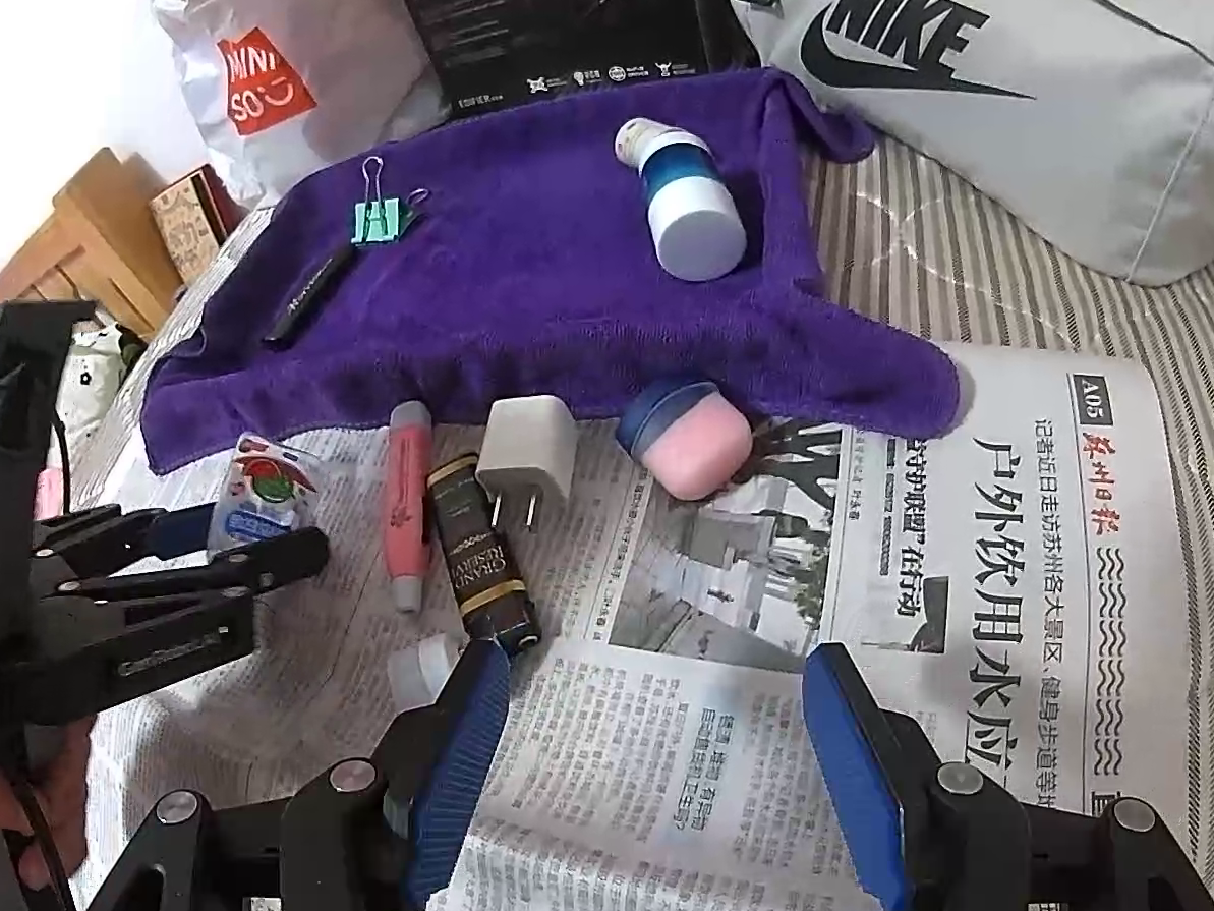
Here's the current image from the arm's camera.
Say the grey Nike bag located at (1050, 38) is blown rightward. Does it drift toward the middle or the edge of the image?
the edge
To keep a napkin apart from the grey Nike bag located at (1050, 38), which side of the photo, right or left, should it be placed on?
left
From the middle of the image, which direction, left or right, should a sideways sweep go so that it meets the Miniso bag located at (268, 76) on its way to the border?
left
